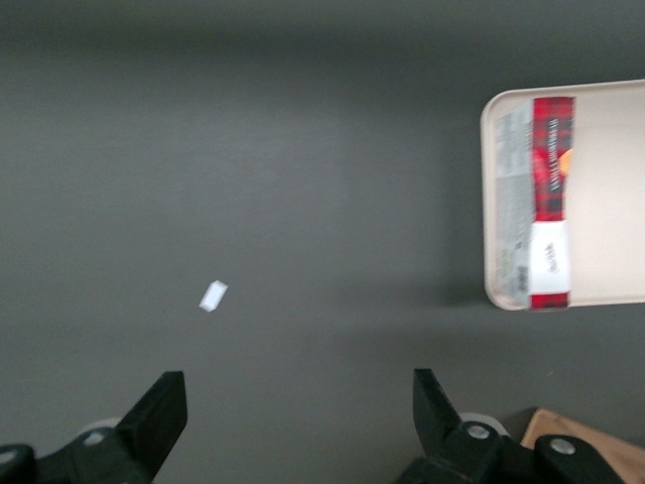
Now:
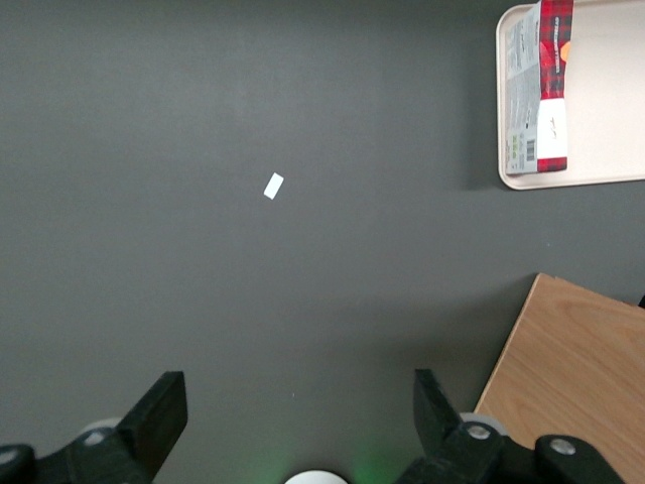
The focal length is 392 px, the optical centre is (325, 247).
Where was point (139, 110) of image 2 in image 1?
[57, 205]
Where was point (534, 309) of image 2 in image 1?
hidden
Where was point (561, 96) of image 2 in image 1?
[561, 218]
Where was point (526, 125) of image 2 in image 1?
[518, 244]
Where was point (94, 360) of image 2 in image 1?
out of view
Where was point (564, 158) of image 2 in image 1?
[566, 294]
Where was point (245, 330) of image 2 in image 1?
[180, 461]
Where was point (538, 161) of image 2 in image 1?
[532, 297]
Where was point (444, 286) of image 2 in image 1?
hidden
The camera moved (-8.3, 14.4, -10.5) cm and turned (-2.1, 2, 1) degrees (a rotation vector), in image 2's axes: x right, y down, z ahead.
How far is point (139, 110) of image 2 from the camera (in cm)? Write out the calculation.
Match in image 1: (57, 205)
Lens distortion: small
With the camera's turn undone = (57, 205) rotated by (2.1, -2, -1) degrees = (34, 194)
Shift in x = 34 - 139 = -105 px
Pixels from centre = 34 - 325 = -291 px
Depth = (focal length * move right - pixels from centre * move ahead) / shift = (392 * (-8.3) - (-291) * (-10.5)) / (-105) = (-3253.6 - 3055.5) / (-105) = -6309.1 / (-105) = 60.1 cm
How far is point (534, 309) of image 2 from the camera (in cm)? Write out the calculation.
Match in image 1: hidden, so can't triangulate
Depth by eye ~ 60.6 cm
